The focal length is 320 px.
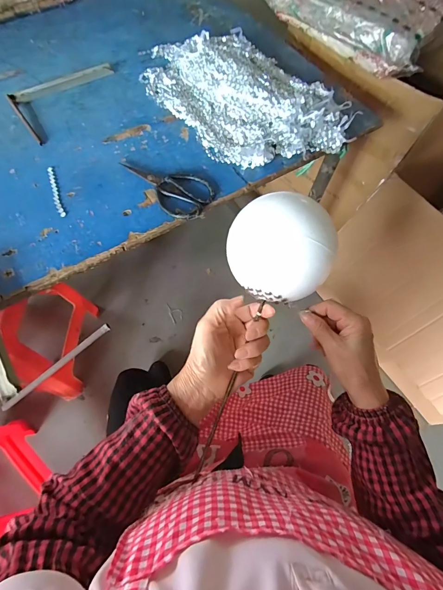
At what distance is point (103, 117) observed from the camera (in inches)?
25.79

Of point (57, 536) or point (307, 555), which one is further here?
point (57, 536)

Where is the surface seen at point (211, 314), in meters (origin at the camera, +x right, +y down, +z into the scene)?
(-0.011, 0.020, 0.319)

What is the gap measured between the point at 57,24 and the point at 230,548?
115.5cm

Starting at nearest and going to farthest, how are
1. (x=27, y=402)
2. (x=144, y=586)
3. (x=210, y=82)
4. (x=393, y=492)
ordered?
(x=144, y=586) → (x=393, y=492) → (x=210, y=82) → (x=27, y=402)

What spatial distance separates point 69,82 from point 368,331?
774 mm

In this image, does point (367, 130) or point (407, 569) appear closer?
point (407, 569)

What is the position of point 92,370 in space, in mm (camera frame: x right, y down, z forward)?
(-463, 273, 1136)

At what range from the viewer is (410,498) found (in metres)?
0.302

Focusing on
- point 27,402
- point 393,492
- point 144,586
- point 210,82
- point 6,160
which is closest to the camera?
point 144,586

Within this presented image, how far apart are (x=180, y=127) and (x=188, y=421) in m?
0.575

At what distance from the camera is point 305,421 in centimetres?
57.5

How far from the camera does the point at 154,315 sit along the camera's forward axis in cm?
121.1

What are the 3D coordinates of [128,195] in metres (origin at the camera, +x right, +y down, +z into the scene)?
(-0.164, -0.176, 0.556)

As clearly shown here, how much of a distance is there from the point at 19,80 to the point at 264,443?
92.5cm

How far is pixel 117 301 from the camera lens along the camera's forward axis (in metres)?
1.206

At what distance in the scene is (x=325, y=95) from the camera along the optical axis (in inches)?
25.14

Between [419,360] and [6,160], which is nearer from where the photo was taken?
[6,160]

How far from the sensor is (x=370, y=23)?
65.5cm

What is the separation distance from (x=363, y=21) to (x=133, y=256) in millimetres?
931

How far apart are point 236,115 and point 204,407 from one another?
0.577m

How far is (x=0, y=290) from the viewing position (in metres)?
0.469

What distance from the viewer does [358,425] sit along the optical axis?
0.321 meters
